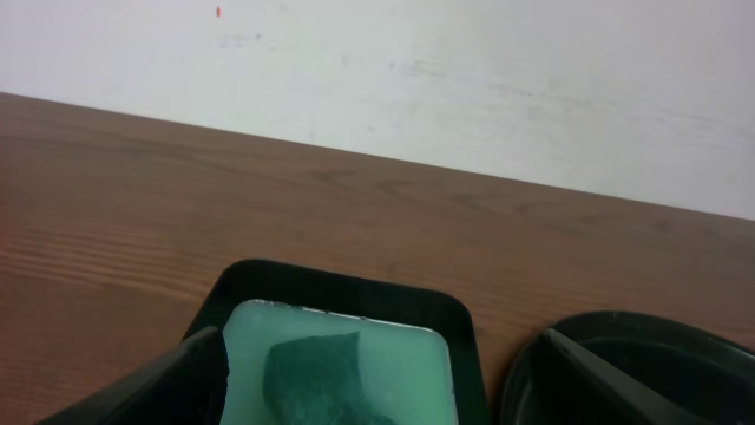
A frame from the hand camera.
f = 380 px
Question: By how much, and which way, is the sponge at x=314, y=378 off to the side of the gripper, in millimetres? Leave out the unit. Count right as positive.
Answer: -39

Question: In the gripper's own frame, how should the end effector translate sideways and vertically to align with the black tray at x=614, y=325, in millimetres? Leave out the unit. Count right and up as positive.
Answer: [+217, -177]

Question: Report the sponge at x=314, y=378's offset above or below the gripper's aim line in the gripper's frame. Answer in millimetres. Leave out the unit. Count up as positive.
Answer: -118

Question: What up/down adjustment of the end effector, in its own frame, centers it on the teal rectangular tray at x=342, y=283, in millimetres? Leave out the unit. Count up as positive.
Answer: -111

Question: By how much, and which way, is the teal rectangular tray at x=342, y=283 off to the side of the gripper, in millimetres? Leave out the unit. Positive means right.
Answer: -30

